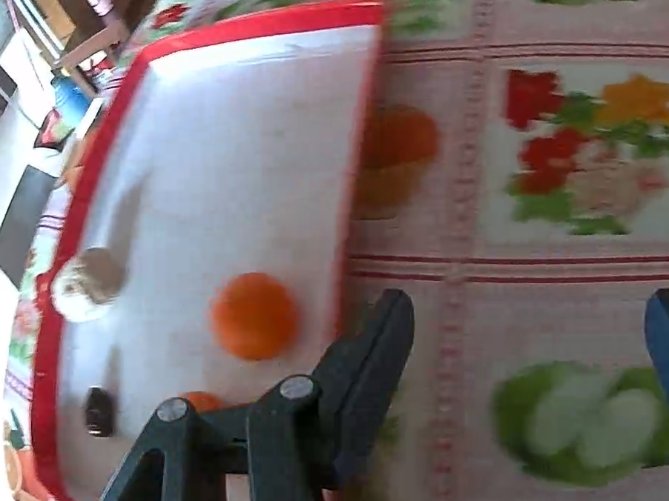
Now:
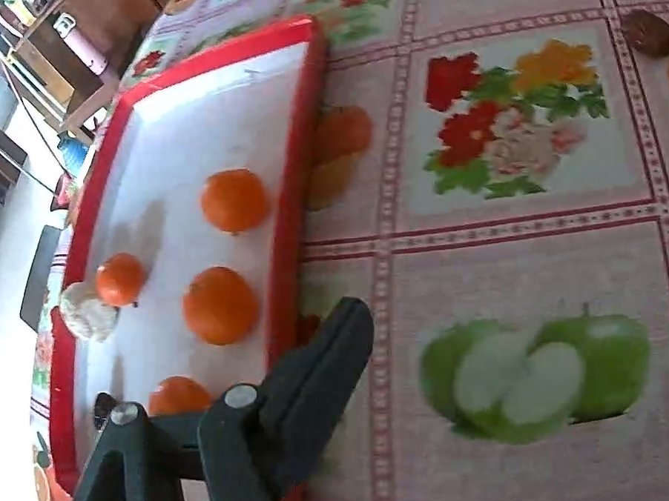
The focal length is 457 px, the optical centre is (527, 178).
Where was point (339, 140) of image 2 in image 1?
[401, 144]
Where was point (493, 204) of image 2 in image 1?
[575, 241]
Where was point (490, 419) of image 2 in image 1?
[562, 461]
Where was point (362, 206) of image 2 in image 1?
[428, 223]
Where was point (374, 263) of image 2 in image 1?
[442, 288]
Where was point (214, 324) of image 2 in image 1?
[248, 332]
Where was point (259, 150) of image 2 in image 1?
[305, 139]
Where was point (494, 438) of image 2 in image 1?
[564, 480]
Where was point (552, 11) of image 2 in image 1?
[636, 41]
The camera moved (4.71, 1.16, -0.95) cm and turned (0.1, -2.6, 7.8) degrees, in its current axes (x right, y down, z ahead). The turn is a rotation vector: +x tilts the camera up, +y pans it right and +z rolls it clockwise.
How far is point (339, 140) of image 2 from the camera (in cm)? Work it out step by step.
In image 1: (401, 144)
Lens distortion: too large to triangulate
Estimated depth ≈ 22.9 cm
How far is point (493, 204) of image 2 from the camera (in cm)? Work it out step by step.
In image 1: (575, 241)
Lens distortion: small
With the camera's turn undone = (575, 241) rotated by (-0.1, 2.6, -7.8) degrees = (604, 234)
Parallax in x = 604 - 493 = 111 px
Pixels from centre = 604 - 527 = 77 px
Depth = (focal length × move right - pixels from centre × move ahead) / parallax = (457 × 4.71 - 77 × (-0.95)) / 111 = (2152.47 - (-73.15)) / 111 = 2225.62 / 111 = 20.1 cm
